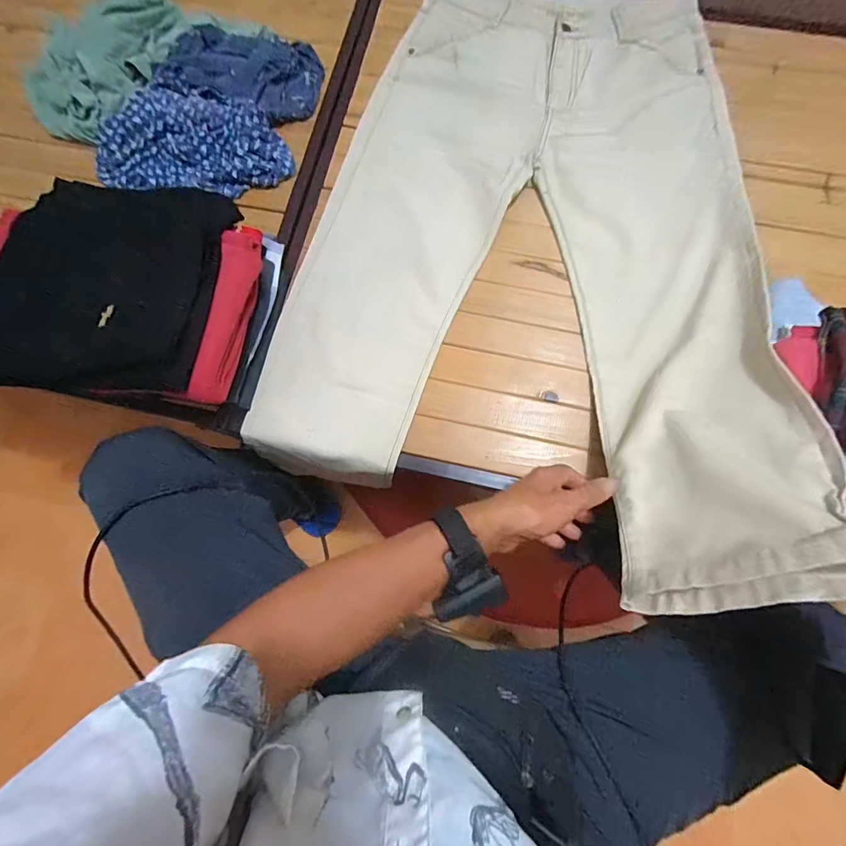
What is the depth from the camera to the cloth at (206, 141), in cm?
61.5
